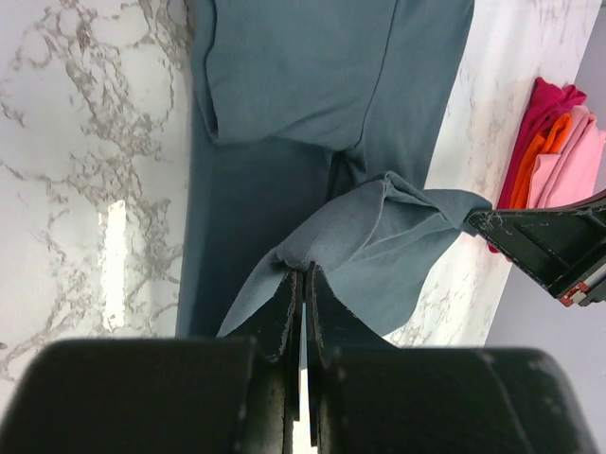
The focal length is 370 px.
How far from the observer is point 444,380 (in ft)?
0.103

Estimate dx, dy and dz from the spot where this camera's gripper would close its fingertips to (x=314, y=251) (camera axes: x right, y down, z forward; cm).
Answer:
(0.4, -0.9, 0.3)

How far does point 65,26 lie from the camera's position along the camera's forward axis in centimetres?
14.1

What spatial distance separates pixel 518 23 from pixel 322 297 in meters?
0.440

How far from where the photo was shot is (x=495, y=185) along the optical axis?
1.644 feet

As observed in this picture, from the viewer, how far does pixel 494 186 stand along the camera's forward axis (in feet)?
1.639

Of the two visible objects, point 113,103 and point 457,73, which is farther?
point 457,73

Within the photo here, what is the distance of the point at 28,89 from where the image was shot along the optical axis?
139 mm

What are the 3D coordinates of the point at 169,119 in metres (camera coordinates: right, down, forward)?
(-0.067, -0.053, 0.178)

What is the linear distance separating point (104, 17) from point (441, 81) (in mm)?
256

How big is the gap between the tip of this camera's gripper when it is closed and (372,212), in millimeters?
66

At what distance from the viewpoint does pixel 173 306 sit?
0.214 meters

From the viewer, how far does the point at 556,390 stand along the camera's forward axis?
3.1 cm

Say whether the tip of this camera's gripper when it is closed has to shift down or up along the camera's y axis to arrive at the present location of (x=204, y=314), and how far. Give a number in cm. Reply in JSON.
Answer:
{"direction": "down", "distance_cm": 3.3}

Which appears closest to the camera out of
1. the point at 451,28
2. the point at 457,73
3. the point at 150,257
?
the point at 150,257

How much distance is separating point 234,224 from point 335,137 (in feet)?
0.281

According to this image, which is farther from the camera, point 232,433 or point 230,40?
point 230,40

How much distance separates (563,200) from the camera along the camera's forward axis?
1.721ft

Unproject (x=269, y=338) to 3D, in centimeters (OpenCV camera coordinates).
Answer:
(-0.8, 2.3, 7.9)

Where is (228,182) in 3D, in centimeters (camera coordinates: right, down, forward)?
(-4.4, -2.6, 20.4)

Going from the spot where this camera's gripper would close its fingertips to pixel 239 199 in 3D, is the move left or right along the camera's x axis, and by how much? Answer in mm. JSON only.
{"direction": "left", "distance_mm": 38}

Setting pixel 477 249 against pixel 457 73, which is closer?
pixel 457 73

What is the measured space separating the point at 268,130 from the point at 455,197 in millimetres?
166

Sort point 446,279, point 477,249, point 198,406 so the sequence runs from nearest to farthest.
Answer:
point 198,406, point 446,279, point 477,249

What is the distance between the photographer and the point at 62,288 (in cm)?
17.0

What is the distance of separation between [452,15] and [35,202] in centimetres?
30.7

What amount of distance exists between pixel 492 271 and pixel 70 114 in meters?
0.630
